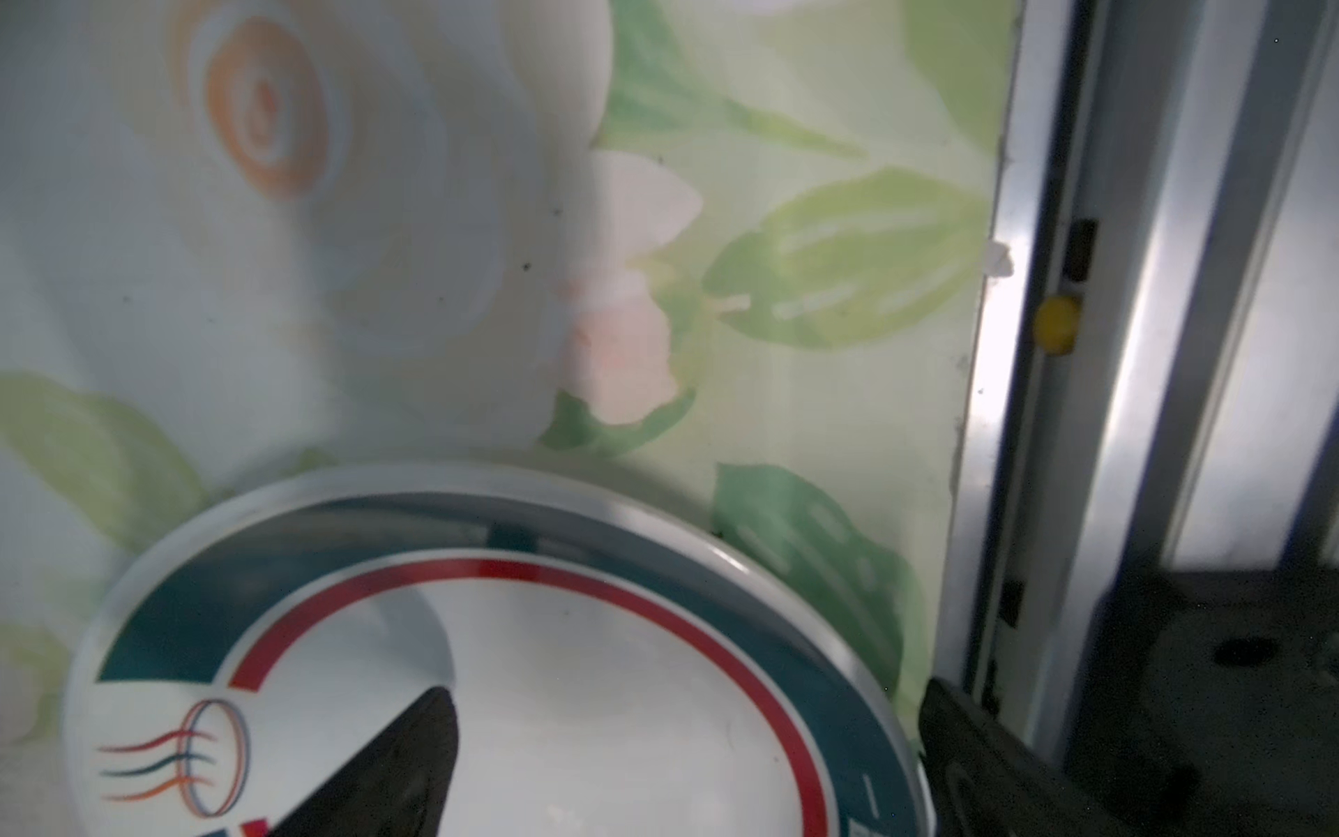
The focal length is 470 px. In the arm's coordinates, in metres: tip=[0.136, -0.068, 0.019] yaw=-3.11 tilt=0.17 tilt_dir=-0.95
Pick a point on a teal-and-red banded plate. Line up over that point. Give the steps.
Teal-and-red banded plate: at (667, 702)
Spot straight below the gripper: (678, 673)
Error right in the picture: about -0.002 m
Error up in the picture: about -0.008 m
Picture right, in the arm's axes = (cos(yaw), sin(yaw)) = (cos(-3.11), sin(-3.11)) = (-1.000, -0.032)
Picture up, in the arm's axes = (-sin(yaw), cos(yaw)) = (0.032, -1.000)
Move = error right * picture right + error up * picture up = -0.002 * (-1.000, -0.032) + (-0.008) * (0.032, -1.000) = (0.002, 0.008) m
Goal = tip + move = (0.136, -0.068) + (0.002, 0.008) = (0.138, -0.060) m
Length of the move = sqrt(0.002^2 + 0.008^2) = 0.008 m
Already lined up (within 0.02 m)? 0.008 < 0.02, so yes
